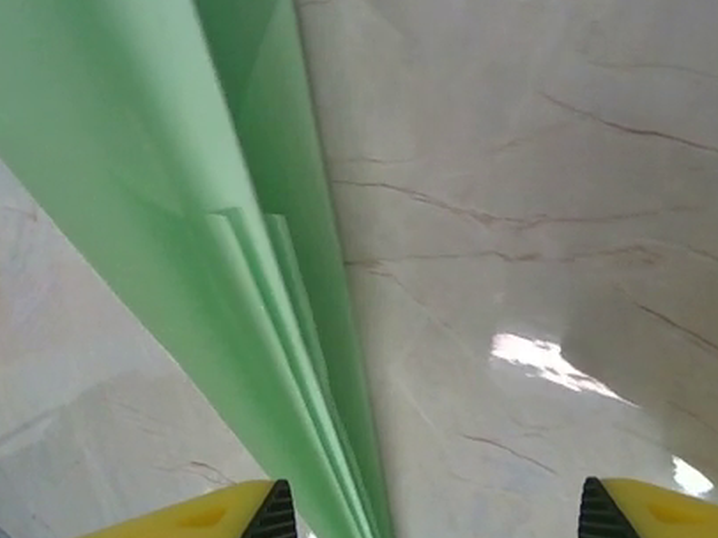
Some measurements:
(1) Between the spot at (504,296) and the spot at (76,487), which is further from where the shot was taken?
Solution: The spot at (76,487).
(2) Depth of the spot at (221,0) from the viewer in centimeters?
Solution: Approximately 13.8 cm.
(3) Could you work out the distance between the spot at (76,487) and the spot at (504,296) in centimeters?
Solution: Approximately 20.2 cm.
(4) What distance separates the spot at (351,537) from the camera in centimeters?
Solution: Approximately 14.6 cm.
